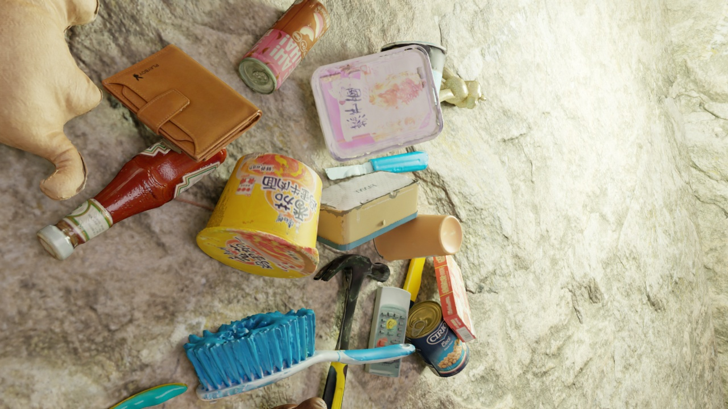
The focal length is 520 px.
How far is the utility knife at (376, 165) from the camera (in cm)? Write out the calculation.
Edge pixels: (325, 172), (428, 159)
True span parallel to the image plane ≈ 16.6 cm
Span in the image = √((428 - 325)² + (172 - 159)²) = 104 px
Depth = focal length · true span / span in the image = 520 · 16.6 / 104 = 83.0 cm
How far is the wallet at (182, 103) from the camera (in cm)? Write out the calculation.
Edge pixels: (102, 81), (261, 115)
True span parallel to the image plane ≈ 17.5 cm
Span in the image = √((261 - 102)² + (115 - 81)²) = 163 px
Depth = focal length · true span / span in the image = 520 · 17.5 / 163 = 55.8 cm
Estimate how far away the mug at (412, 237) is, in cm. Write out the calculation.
Edge pixels: (373, 240), (462, 231)
True span parallel to the image plane ≈ 13.7 cm
Span in the image = √((462 - 373)² + (240 - 231)²) = 89 px
Depth = focal length · true span / span in the image = 520 · 13.7 / 89 = 80.0 cm
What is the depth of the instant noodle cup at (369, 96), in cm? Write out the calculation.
Edge pixels: (319, 119), (439, 90)
True span parallel to the image plane ≈ 17.8 cm
Span in the image = √((439 - 319)² + (119 - 90)²) = 123 px
Depth = focal length · true span / span in the image = 520 · 17.8 / 123 = 75.3 cm
